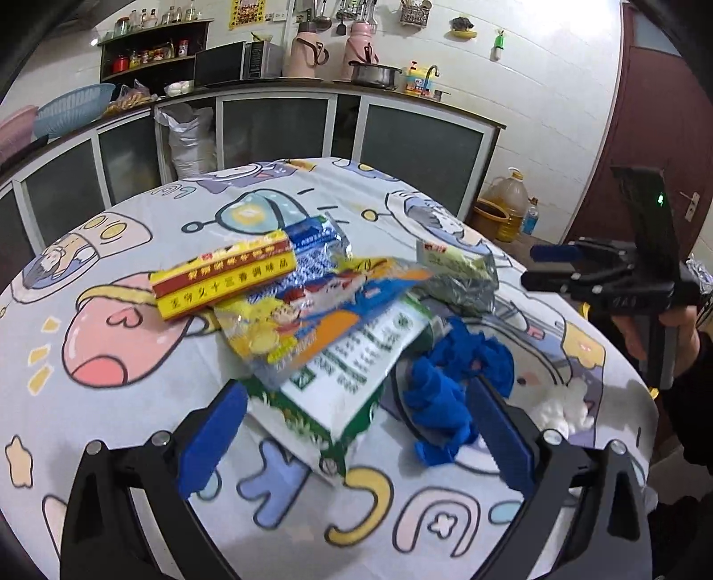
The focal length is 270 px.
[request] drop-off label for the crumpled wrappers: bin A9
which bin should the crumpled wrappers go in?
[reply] the crumpled wrappers should go in bin A9.
[request] Depth-wise, the oil jug near <507, 205> or the blue-silver wrapper near <317, 250>: which comes first?
[reply] The blue-silver wrapper.
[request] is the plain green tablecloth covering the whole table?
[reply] the tablecloth isn't plain green, it's pale with colorful cartoon drawings on it.
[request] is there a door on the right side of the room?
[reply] yes, a dark reddish one
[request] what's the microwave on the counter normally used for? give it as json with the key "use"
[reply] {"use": "heating up food"}
